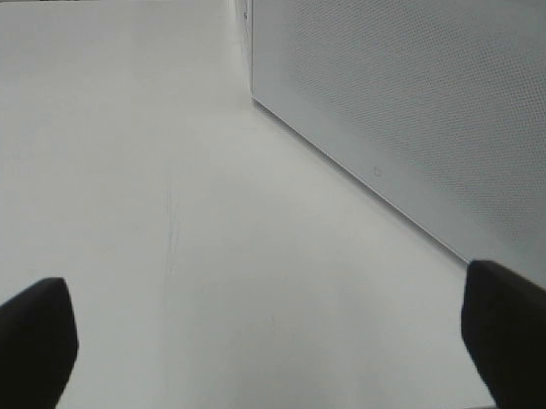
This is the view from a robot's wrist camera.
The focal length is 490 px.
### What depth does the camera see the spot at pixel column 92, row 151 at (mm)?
479 millimeters

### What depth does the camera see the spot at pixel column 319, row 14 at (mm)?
387 millimeters

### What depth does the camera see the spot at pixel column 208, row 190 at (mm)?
454 millimeters

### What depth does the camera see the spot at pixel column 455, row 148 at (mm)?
349 millimeters

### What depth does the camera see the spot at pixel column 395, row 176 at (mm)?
417 millimeters

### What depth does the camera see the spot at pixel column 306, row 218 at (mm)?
439 millimeters

